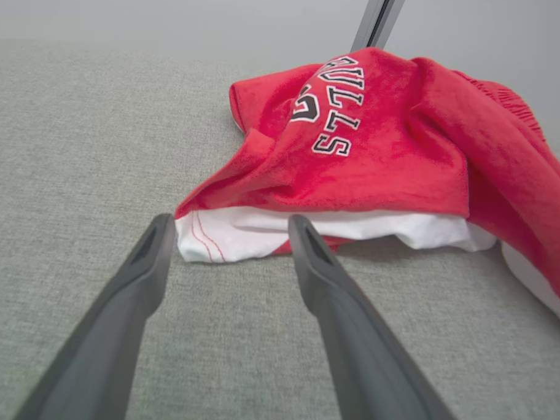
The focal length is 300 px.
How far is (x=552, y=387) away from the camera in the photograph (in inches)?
5.56

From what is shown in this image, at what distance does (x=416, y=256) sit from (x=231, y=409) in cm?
12.0

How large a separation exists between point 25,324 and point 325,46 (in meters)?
0.676

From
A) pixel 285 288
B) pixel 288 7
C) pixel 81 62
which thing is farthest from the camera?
pixel 288 7

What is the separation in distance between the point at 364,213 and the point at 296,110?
56mm

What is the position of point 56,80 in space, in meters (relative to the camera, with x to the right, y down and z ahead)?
(-0.191, -0.112, 0.229)

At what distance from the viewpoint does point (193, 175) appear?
176 millimetres

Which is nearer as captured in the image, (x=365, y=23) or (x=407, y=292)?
(x=407, y=292)

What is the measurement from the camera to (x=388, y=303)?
14.9 cm

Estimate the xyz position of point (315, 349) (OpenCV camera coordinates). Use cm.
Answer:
(1.4, 5.6, 12.6)

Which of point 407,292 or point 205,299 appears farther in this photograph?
point 407,292

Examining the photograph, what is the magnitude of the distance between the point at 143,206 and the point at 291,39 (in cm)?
58.4

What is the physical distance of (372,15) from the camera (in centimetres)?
59.6

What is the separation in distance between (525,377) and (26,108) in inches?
12.99

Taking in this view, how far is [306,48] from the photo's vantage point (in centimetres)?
62.4

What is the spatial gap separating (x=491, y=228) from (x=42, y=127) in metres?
0.273

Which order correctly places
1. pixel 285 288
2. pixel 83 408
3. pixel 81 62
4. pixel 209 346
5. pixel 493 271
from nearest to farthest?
pixel 83 408 → pixel 209 346 → pixel 285 288 → pixel 493 271 → pixel 81 62

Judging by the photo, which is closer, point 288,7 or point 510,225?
point 510,225

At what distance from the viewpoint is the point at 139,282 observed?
0.072 metres

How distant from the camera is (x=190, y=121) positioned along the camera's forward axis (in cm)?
21.7

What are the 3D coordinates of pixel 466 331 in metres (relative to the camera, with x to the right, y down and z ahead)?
(0.086, 0.056, 0.149)

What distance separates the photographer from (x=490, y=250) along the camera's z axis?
0.614 ft

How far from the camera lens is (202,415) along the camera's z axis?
10.1cm
